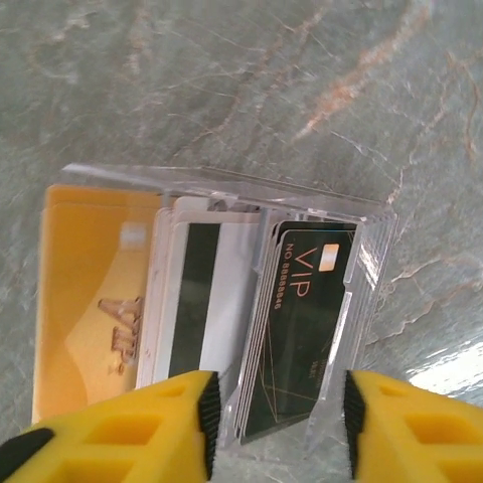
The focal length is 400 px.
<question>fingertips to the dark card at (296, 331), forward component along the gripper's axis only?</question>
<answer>Roughly 5.3 cm.</answer>
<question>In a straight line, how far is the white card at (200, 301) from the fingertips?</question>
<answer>Roughly 5.6 cm.</answer>
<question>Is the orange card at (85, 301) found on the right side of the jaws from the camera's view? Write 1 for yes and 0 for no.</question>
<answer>0</answer>
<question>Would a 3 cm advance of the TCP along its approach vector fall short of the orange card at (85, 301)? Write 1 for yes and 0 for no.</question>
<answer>1</answer>
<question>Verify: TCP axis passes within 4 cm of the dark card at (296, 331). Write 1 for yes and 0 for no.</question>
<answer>1</answer>
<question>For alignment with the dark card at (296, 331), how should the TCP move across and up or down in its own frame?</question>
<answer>Right by 0.6 cm, then down by 2.5 cm.</answer>
